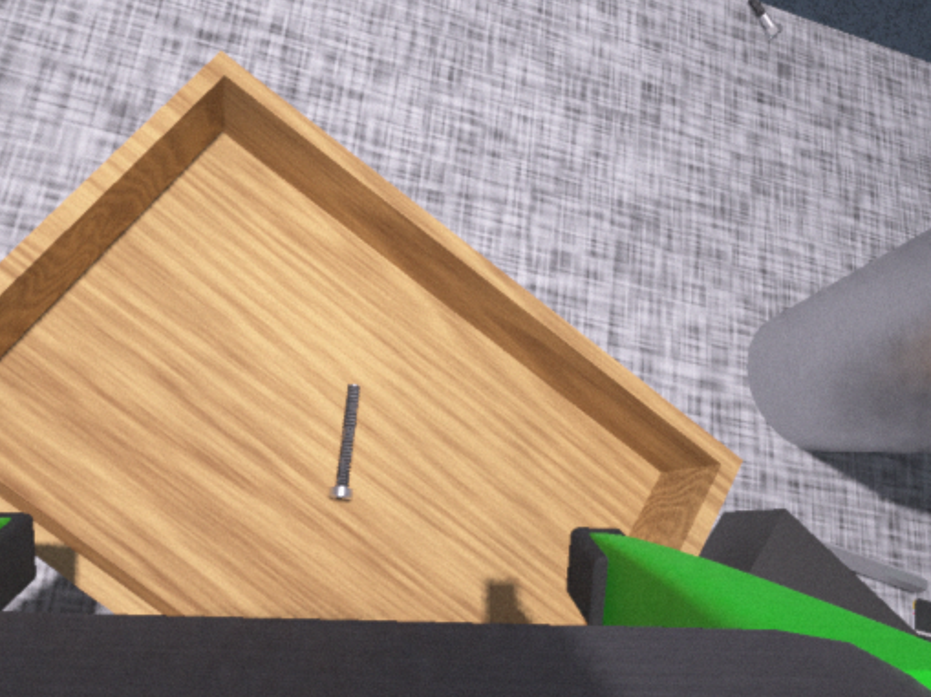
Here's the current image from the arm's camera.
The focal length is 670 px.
L/R offset from the gripper to the cup located at (x=866, y=355) - right: 178 mm
jaw tip to the bolt located at (x=346, y=445) distance - 88 mm
the bolt located at (x=765, y=19) left-right relation to gripper - right
L/R of the tray located at (x=236, y=377) w.r.t. gripper - left
pixel (x=908, y=430) distance from fingertips - 211 mm
the driver bit located at (x=878, y=569) left/right of gripper - right
the cup located at (x=866, y=355) depth along approach from the gripper tips - 90 mm
